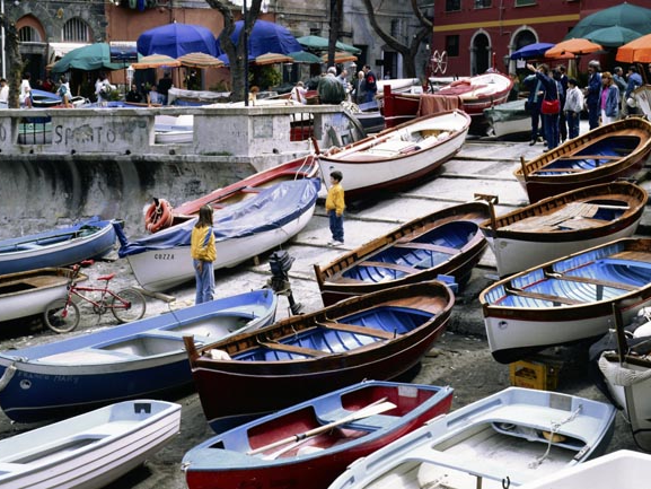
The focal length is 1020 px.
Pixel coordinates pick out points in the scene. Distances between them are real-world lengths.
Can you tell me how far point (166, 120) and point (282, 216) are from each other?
6.35 meters

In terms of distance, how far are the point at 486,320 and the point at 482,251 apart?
3420mm

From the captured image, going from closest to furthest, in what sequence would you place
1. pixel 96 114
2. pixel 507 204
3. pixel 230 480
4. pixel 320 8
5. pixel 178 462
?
pixel 230 480
pixel 178 462
pixel 507 204
pixel 96 114
pixel 320 8

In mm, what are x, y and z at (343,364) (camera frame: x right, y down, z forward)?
(178, 1183, 10040)

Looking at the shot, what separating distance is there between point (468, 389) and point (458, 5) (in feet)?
103

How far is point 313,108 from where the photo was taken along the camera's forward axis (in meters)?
19.3

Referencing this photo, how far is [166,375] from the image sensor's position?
1092 centimetres

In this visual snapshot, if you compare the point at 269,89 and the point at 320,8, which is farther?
the point at 320,8

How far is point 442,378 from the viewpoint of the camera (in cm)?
1117

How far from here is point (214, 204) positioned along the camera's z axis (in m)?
17.0

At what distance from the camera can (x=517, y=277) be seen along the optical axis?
11172 millimetres

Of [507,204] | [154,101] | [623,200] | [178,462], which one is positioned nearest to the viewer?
[178,462]

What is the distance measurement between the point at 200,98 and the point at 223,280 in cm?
1328

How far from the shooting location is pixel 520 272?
38.9 ft

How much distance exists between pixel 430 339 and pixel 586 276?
7.41 feet

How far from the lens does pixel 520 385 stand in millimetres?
10578

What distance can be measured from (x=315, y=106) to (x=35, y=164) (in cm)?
570

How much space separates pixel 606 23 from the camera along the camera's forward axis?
93.9 ft

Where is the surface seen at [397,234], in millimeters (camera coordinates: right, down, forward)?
(1005, -141, 14129)

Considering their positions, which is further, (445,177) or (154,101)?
(154,101)

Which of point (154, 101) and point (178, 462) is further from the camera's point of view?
point (154, 101)

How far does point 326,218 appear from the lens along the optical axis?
1772 cm

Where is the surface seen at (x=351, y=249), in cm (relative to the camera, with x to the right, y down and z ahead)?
(40, 7, 1561)
